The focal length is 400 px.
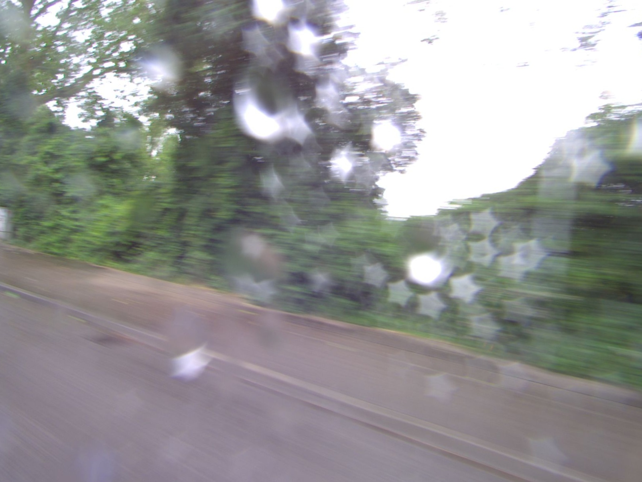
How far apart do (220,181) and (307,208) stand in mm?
2624

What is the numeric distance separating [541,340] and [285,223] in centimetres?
583

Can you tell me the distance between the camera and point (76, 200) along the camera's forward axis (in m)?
14.4

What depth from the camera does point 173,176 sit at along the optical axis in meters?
11.9

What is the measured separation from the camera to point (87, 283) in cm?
892

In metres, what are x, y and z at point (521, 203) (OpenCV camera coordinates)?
(3.62, -0.65, 7.40)

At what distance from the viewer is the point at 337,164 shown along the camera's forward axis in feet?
35.0

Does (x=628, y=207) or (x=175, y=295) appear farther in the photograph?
(x=175, y=295)

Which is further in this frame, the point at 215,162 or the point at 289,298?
the point at 215,162

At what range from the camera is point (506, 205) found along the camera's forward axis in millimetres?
7576

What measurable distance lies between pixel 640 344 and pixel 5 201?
21.0 meters

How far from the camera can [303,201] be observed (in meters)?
9.52

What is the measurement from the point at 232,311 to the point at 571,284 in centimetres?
590

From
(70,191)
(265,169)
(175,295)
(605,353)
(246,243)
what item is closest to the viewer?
(605,353)

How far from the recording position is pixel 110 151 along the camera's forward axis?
16.1m

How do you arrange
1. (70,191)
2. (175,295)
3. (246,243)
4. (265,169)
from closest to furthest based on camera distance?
1. (175,295)
2. (246,243)
3. (265,169)
4. (70,191)

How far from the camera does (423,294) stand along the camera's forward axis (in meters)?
8.26

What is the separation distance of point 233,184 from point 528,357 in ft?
24.6

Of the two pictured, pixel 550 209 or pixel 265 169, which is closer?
pixel 550 209

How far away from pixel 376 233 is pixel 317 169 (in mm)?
2365

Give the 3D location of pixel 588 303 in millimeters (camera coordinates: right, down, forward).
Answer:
(4496, 1021, 6913)

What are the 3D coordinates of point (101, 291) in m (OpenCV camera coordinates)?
(-4.72, 1.03, 8.24)

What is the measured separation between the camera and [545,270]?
22.7 ft
